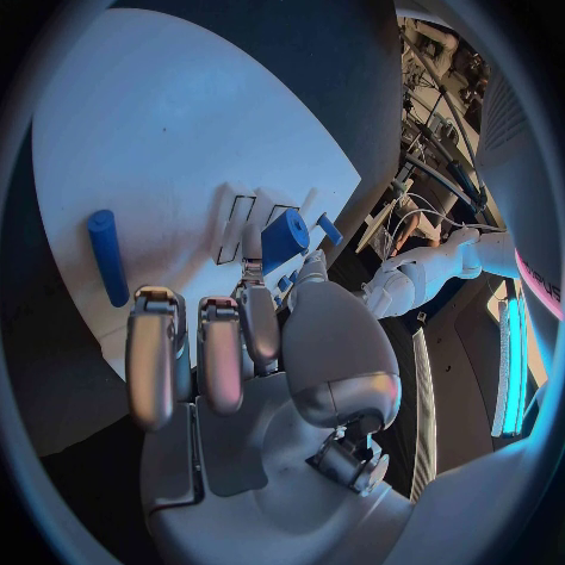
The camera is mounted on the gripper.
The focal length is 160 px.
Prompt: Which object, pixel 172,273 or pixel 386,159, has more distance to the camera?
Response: Pixel 386,159

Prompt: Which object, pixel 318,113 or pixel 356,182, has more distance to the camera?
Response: Pixel 356,182

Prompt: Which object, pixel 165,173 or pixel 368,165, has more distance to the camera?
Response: Pixel 368,165

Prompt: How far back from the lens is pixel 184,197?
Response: 8.0 cm

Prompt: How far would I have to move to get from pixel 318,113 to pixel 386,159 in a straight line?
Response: 33.6 cm

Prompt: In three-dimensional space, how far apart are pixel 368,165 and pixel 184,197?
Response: 32.2 cm

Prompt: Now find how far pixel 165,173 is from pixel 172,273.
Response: 6.7 cm

